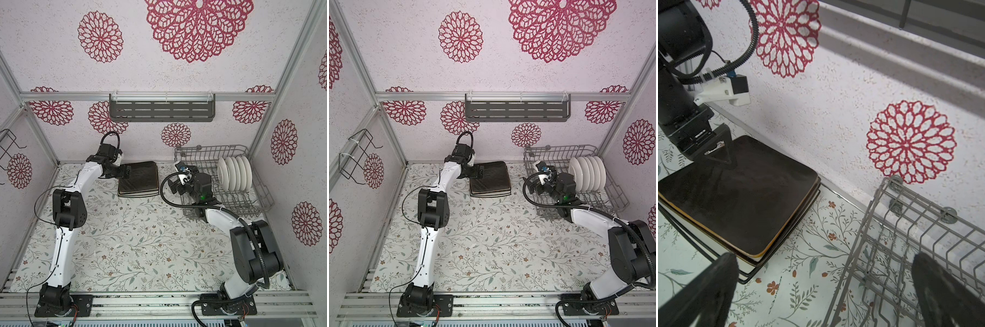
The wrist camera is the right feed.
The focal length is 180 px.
With the gripper as reference, the black square plate at 741,192 sits to the left.
Along where the gripper points, the separation between its tips and the black square plate at 741,192 is 8 inches.
